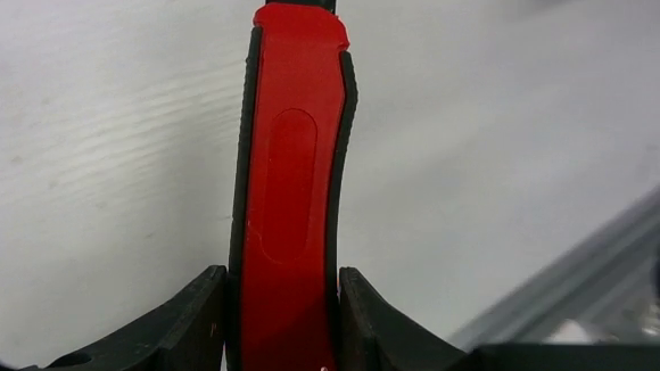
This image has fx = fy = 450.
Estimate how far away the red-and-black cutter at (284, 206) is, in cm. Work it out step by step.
Real size ≈ 2.9 cm
Endpoints: (234, 204), (337, 209)
Apparent size = √((337 − 234)² + (209 − 204)²) = 103 px
Distance from the camera = focal length × real size ÷ apparent size = 450 × 2.9 ÷ 103 = 12.7 cm
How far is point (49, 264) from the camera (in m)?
0.179
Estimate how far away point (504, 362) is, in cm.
3.4
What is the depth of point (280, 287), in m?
0.126
